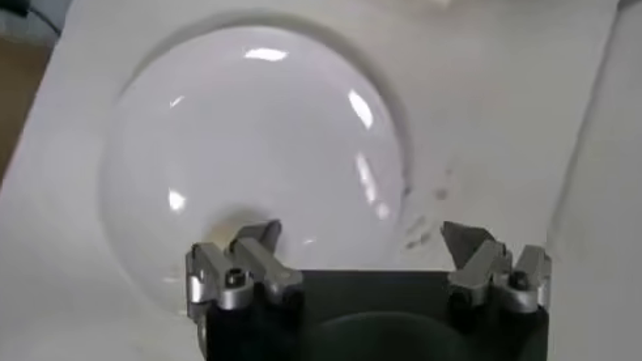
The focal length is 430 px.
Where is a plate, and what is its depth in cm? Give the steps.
Location: (259, 134)
Opposite edges: (102, 187), (394, 128)
Span in the image = √((394 - 102)² + (187 - 128)²) = 298 px
True span ≈ 30.3 cm
Distance = focal length × true span / span in the image = 430 × 30.3 / 298 = 43.7 cm
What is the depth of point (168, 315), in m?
0.428
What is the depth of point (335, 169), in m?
0.457
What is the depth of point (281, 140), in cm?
44.9
